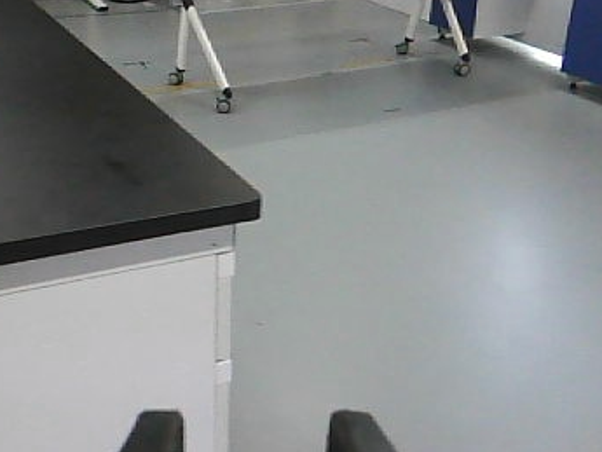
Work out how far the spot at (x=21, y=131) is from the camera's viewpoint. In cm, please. Looks like 112.3 centimetres.
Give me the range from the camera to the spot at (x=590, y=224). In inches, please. Maybe 109.3 inches.
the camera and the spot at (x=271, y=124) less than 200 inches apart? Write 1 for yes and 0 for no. 1
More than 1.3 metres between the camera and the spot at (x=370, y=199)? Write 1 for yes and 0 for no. 1
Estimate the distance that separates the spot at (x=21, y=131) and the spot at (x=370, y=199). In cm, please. Around 186.1 centimetres, point to point.
